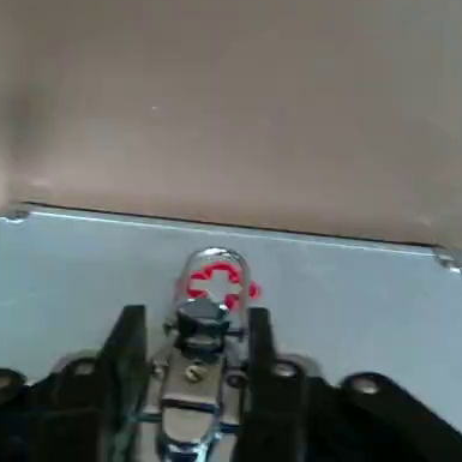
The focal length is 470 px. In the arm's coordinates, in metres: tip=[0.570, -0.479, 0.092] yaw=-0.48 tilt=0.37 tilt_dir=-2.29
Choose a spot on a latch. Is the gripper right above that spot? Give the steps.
Latch: at (196, 348)
Where the gripper would land: (197, 331)
Error right in the image ~ 0.001 m
Error up in the image ~ 0.002 m
Image right, in the arm's axes = (cos(yaw), sin(yaw)) = (cos(-0.48), sin(-0.48)) = (0.887, -0.462)
Image up, in the arm's axes = (-sin(yaw), cos(yaw)) = (0.462, 0.887)
Move = error right * image right + error up * image up = 0.001 * (0.887, -0.462) + 0.002 * (0.462, 0.887) = (0.002, 0.001) m
New position = tip + move = (0.570, -0.479) + (0.002, 0.001) = (0.572, -0.478) m
Distance to move = sqrt(0.002**2 + 0.001**2) = 0.002 m
Lined up (within 0.02 m)? 0.002 < 0.02, so yes
